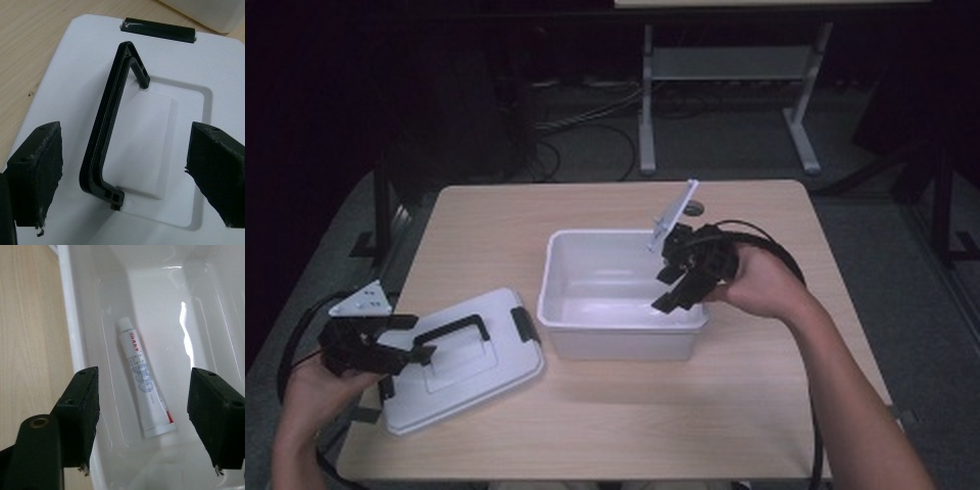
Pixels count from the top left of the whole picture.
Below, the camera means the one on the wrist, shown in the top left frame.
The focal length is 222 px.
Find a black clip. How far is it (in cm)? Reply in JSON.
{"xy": [157, 29], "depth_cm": 20.6}
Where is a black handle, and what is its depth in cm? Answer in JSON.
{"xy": [107, 133], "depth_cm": 13.0}
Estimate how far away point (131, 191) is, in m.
0.15
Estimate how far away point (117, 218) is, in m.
0.14
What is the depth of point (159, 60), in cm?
19.6
